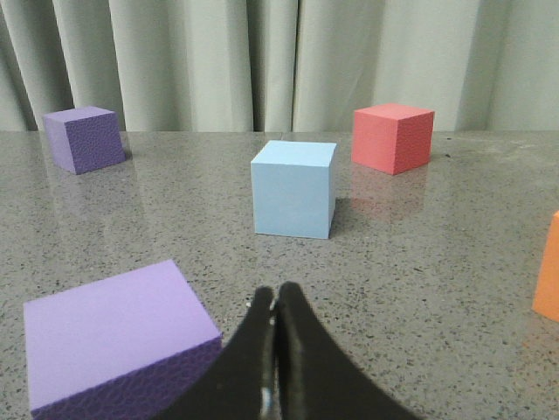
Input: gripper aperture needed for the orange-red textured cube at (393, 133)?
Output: Close to 8.2cm.
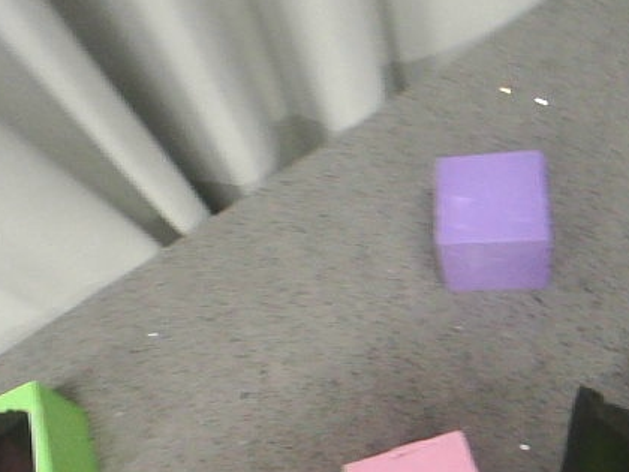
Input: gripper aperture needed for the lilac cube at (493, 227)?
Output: Close to 6.0cm.
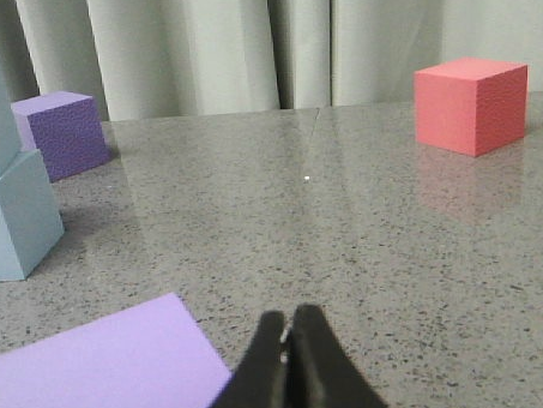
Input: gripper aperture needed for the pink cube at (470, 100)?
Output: Close to 8.3cm.
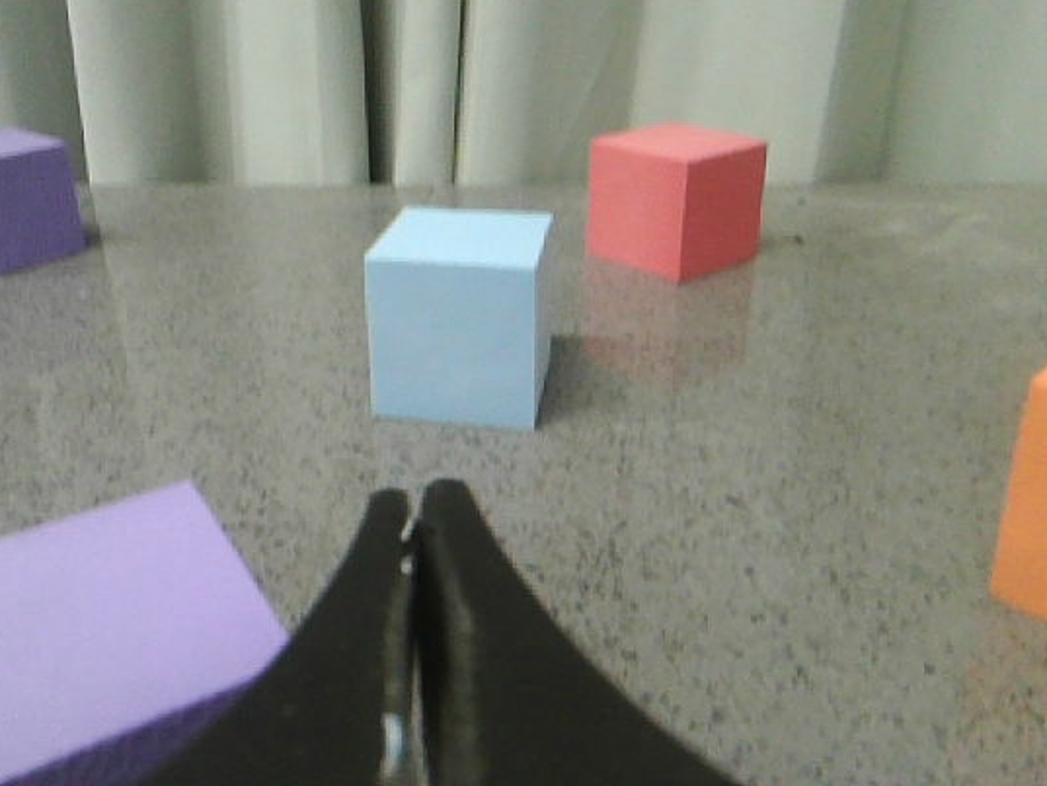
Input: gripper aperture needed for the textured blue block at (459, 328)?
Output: Close to 6.2cm.
